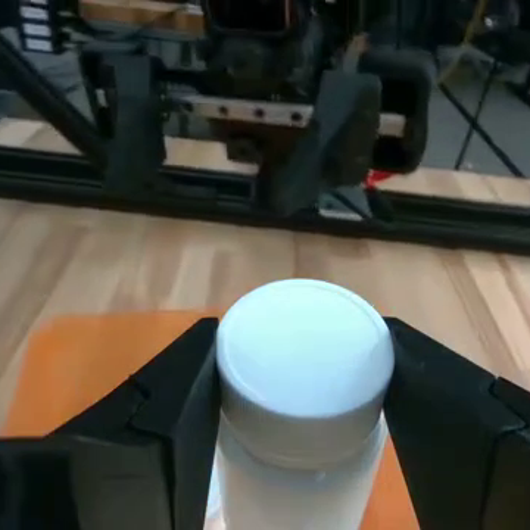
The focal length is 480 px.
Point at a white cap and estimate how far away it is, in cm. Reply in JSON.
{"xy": [304, 336], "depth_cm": 9.6}
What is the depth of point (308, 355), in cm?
9.2
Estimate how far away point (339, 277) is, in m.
0.42
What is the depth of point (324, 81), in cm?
22.3
